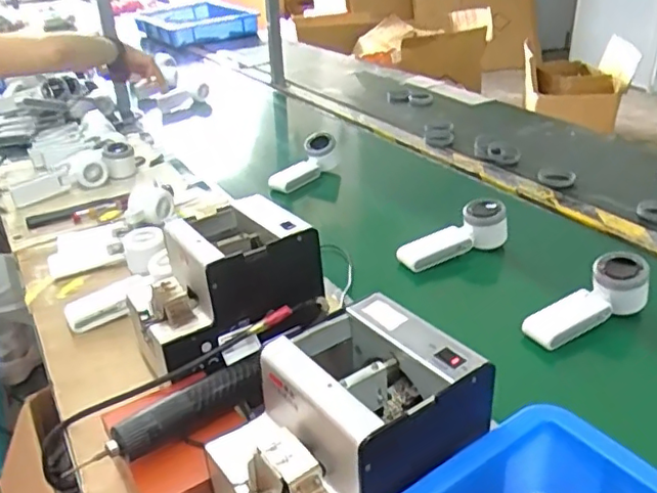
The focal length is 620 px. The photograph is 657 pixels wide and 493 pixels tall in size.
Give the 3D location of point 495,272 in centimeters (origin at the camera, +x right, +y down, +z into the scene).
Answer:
(24.3, 3.8, 89.9)

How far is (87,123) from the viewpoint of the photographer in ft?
4.225

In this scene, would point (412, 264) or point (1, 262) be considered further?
point (1, 262)

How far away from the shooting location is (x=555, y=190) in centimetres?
104.5

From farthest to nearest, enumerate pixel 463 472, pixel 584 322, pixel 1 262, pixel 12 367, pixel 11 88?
pixel 12 367, pixel 11 88, pixel 1 262, pixel 584 322, pixel 463 472

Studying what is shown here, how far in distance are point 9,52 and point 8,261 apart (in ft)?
1.435

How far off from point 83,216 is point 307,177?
0.388m

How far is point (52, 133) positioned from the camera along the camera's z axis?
4.290 feet

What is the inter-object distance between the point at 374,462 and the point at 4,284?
3.611 feet

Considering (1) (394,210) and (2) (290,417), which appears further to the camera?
(1) (394,210)

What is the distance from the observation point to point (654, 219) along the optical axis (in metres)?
0.934

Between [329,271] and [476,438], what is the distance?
0.447 meters

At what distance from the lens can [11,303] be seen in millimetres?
1283

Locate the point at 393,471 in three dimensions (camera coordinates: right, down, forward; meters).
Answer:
(0.043, 0.149, 0.410)

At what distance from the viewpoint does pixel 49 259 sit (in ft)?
2.905

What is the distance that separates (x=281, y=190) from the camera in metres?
1.099

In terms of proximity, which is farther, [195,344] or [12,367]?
[12,367]

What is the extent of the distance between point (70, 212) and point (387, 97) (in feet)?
2.726

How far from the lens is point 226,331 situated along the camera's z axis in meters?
0.609

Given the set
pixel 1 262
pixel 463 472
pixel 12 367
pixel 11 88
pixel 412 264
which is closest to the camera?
pixel 463 472

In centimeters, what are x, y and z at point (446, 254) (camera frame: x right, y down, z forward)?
(16.3, 1.1, 85.4)

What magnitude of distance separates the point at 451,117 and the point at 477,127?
0.356 feet

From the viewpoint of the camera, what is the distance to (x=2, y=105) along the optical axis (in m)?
1.416
